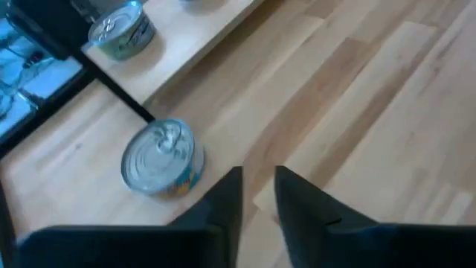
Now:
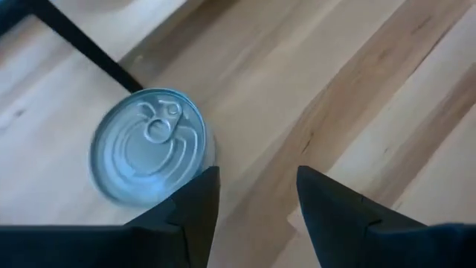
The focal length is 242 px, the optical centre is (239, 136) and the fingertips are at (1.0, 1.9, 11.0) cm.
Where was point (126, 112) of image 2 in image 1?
[145, 135]
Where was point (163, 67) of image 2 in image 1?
[174, 106]
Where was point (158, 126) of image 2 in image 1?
[164, 142]
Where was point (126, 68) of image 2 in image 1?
[147, 109]
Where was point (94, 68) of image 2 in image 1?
[129, 112]
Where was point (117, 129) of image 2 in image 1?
[139, 146]
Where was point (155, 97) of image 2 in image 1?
[164, 124]
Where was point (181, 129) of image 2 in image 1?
[179, 142]
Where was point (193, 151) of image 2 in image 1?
[186, 156]
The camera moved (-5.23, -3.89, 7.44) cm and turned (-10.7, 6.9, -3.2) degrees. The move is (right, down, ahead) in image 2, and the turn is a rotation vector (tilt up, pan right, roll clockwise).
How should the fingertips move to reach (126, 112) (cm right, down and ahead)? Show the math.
Same point in image 1: (145, 135)
Lens distortion: small
With the camera's turn undone = (145, 135) rotated by (10.7, -6.9, 3.2) degrees = (109, 81)
Parallax in y = 81 − 112 = -31 px
Pixels from centre = 81 − 136 = -55 px
Depth = (focal length × move down − pixels from centre × move ahead) ÷ parallax = (242 × (-3.89) − (-55) × 7.44) ÷ (-31) = (-941.38 − (-409.2)) ÷ (-31) = -532.18 ÷ (-31) = 17.2 cm
Right of the camera = (x − centre x) × depth ÷ focal length = (126 − 239) × 17.2 ÷ 242 = -8.0 cm
Down from the camera = (y − centre y) × depth ÷ focal length = (112 − 136) × 17.2 ÷ 242 = -1.7 cm
Offset = (right, down, depth) − fingertips = (-8.0, -1.7, 17.2) − (1.0, 1.9, 11.0) = (-9.0, -3.6, 6.2) cm
Between the fingers? no
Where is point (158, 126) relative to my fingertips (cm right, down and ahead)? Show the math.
Same point in image 1: (164, 142)
Lens distortion: small
With the camera's turn undone = (164, 142) rotated by (10.7, -6.9, 3.2) degrees = (130, 90)
Parallax in y = 90 − 126 = -36 px
Pixels from centre = 90 − 136 = -46 px
Depth = (focal length × move down − pixels from centre × move ahead) ÷ parallax = (242 × (-3.89) − (-46) × 7.44) ÷ (-36) = (-941.38 − (-342.24)) ÷ (-36) = -599.14 ÷ (-36) = 16.6 cm
Right of the camera = (x − centre x) × depth ÷ focal length = (158 − 239) × 16.6 ÷ 242 = -5.6 cm
Down from the camera = (y − centre y) × depth ÷ focal length = (126 − 136) × 16.6 ÷ 242 = -0.7 cm
Offset = (right, down, depth) − fingertips = (-5.6, -0.7, 16.6) − (1.0, 1.9, 11.0) = (-6.6, -2.6, 5.6) cm
Between the fingers? no
